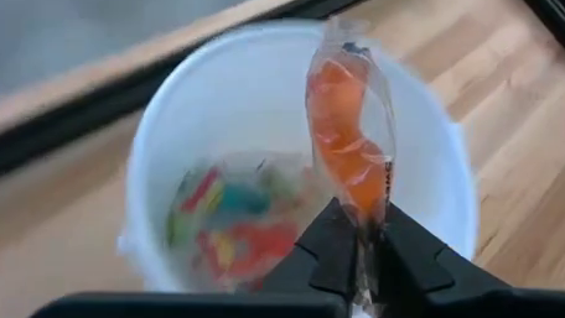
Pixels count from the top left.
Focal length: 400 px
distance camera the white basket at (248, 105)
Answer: 199 millimeters
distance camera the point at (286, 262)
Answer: 69 millimeters
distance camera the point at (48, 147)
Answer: 242 millimeters
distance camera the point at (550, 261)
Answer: 323 millimeters
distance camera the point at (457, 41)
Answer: 384 millimeters
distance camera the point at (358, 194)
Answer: 94 millimeters
